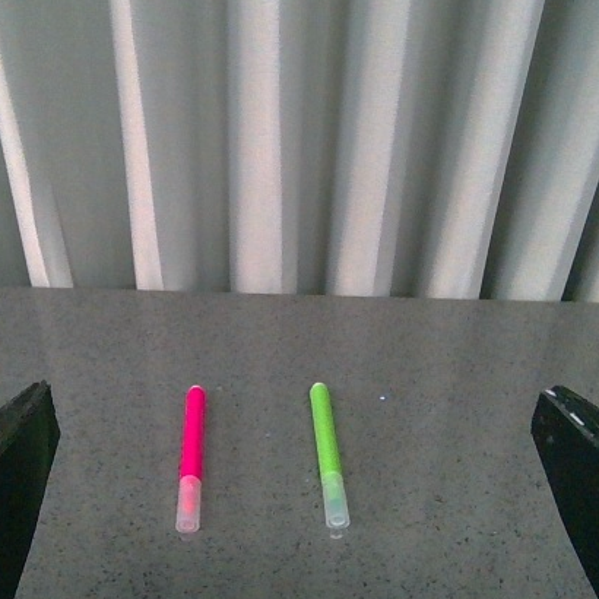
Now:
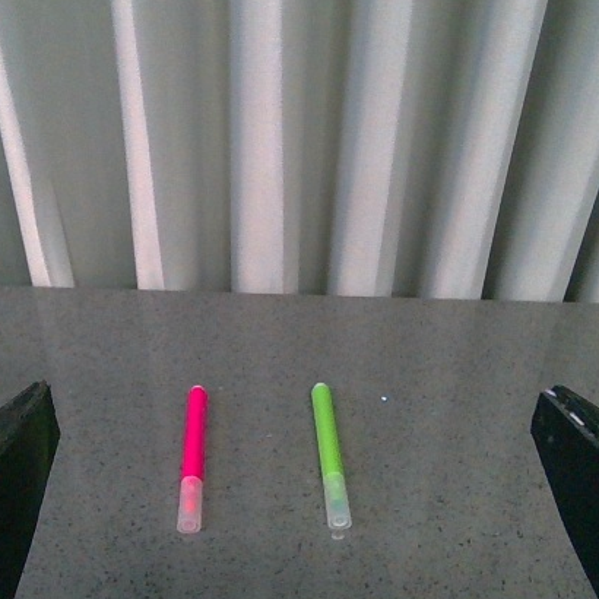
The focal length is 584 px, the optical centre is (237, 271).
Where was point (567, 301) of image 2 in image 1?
[565, 301]
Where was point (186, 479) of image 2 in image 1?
[185, 479]
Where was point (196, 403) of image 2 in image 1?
[195, 403]
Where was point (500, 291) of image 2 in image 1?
[498, 290]
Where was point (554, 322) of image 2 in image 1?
[552, 321]
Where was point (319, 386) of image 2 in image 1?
[317, 386]
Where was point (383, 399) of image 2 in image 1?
[381, 399]
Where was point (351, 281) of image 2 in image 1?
[349, 280]
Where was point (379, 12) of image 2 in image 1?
[376, 12]
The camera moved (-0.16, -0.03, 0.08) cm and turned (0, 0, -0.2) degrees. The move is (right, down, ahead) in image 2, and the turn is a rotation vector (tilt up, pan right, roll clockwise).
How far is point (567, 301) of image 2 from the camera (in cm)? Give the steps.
In image 1: (565, 301)
Lens distortion: small
With the camera's turn undone = (565, 301) rotated by (0, 0, 0.2) degrees = (565, 302)
Parallax in x = 565 - 567 = -2 px, too small to triangulate
Depth: about 65.0 cm
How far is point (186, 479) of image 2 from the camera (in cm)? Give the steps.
In image 1: (185, 479)
Lens distortion: small
With the camera's turn undone = (185, 479) rotated by (0, 0, 0.2) degrees = (184, 479)
Parallax in x = 184 - 186 = -2 px, too small to triangulate
Depth: about 41.2 cm
